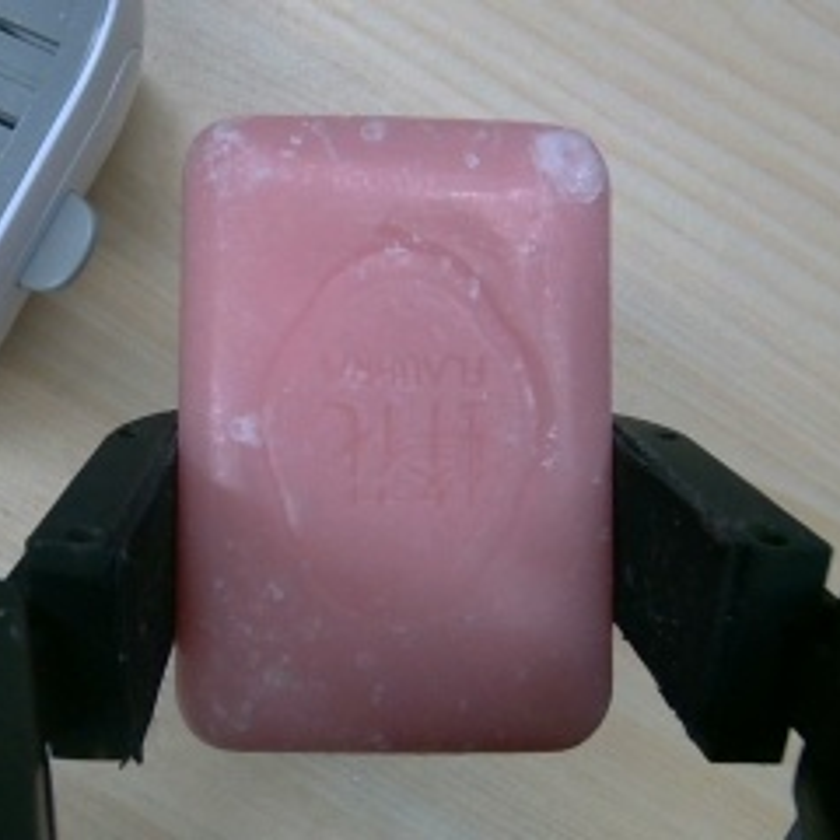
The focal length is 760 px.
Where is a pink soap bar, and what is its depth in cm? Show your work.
Location: (393, 572)
Opposite edges: (395, 120), (395, 750)
Apparent size = 750 - 120 = 630 px
Physical size ≈ 7.0 cm
Depth = focal length · physical size / apparent size = 760 · 7.0 / 630 = 8.4 cm
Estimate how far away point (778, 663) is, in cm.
7.2
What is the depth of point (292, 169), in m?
0.085
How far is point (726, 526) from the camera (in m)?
0.071
